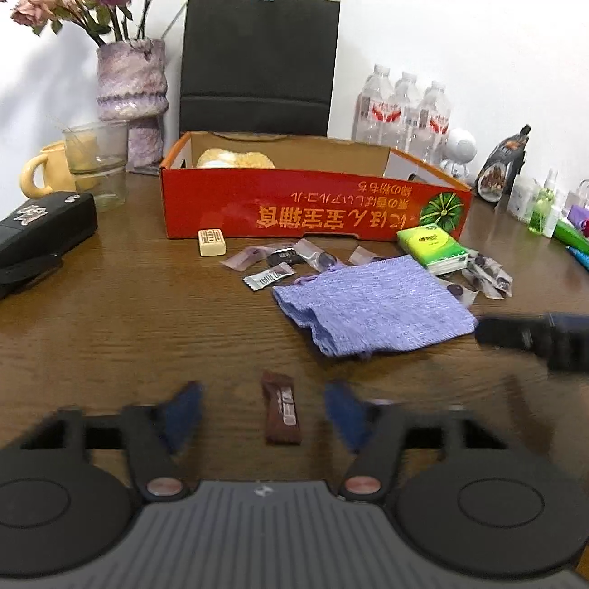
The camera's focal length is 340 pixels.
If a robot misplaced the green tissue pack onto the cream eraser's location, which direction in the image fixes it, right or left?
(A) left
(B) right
B
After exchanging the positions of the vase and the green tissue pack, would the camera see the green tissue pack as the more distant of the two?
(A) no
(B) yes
B
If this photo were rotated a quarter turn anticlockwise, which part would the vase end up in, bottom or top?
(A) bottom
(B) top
A
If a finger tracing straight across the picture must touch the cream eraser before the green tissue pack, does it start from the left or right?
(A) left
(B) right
A
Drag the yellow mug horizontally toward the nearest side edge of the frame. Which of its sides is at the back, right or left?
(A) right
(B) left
A
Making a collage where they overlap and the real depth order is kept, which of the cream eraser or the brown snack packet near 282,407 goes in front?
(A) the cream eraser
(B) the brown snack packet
B
